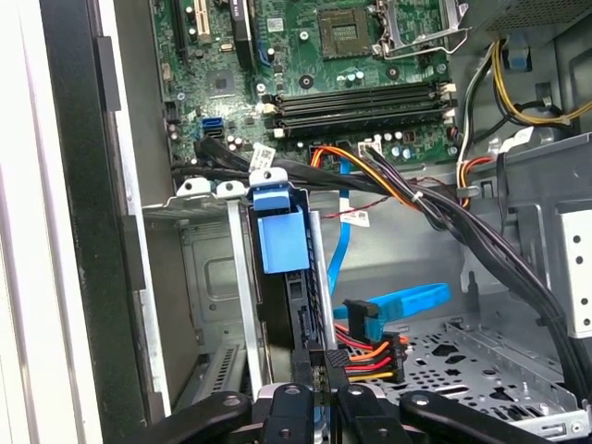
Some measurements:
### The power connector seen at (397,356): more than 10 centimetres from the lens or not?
yes

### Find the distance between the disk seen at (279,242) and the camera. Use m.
Along the camera's viewing axis, the disk seen at (279,242) is 0.168 metres out.

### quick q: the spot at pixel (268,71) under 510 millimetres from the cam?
yes

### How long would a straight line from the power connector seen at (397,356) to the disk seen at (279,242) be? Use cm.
The actual distance between the power connector seen at (397,356) and the disk seen at (279,242) is close to 8.1 centimetres.

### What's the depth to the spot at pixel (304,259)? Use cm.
In camera coordinates, the spot at pixel (304,259) has a depth of 16.9 centimetres.

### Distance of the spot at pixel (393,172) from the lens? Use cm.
Measured from the camera, the spot at pixel (393,172) is 26.2 centimetres away.

